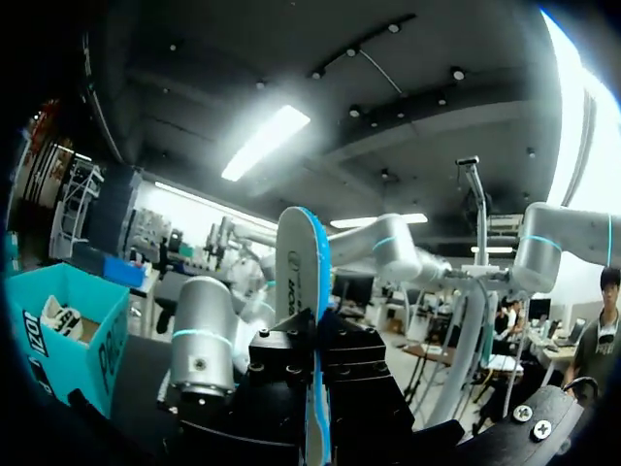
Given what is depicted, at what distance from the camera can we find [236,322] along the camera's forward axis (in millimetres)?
308

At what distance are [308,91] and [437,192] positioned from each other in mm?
2818

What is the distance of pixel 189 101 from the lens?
6.477 feet

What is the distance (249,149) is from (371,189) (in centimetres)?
212.7

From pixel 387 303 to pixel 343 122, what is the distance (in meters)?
4.083

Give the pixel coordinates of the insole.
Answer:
(303, 262)

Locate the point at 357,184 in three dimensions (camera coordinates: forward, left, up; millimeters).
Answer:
(3334, -697, 906)

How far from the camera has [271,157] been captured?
313.7 centimetres

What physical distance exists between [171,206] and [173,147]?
5.294 ft

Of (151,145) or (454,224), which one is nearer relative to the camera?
(151,145)

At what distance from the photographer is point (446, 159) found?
237.2 centimetres

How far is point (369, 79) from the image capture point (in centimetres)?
155.3

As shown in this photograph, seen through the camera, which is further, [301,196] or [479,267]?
[301,196]

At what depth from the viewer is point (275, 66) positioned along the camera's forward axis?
4.993ft

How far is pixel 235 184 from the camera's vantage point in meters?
4.409

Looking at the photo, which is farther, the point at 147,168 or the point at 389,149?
the point at 147,168

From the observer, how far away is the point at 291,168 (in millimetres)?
3269

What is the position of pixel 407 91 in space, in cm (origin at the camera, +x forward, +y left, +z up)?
(157.8, -94.7, 153.3)
